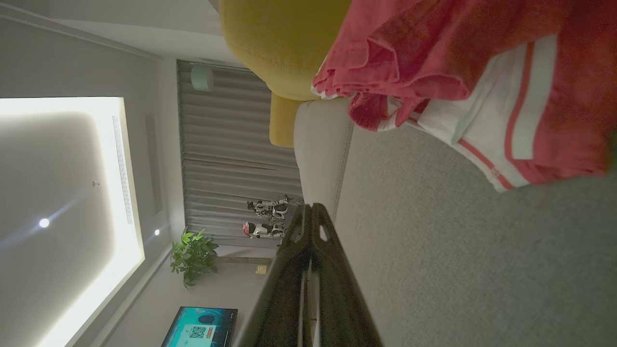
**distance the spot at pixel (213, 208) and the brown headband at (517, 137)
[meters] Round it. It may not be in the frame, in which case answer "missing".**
missing

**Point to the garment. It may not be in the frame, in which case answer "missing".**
(472, 82)

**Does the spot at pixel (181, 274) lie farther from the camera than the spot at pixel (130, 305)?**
yes

